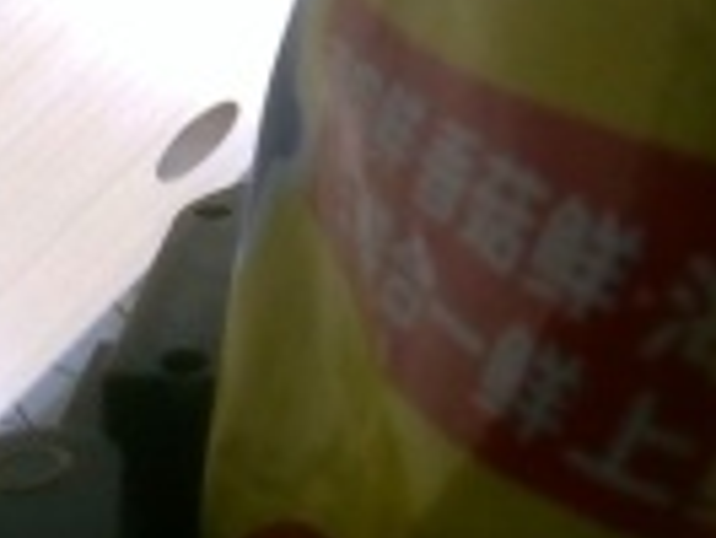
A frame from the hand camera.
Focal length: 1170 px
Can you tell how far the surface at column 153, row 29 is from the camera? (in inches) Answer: 17.5 in.
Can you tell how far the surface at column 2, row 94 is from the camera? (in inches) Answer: 15.8 in.
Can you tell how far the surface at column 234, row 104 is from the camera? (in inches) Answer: 22.8 in.
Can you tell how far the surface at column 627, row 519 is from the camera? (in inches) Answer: 2.2 in.
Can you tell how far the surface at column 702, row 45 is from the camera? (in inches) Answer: 1.9 in.
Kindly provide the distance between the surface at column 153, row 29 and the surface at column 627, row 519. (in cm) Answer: 41.1 cm.
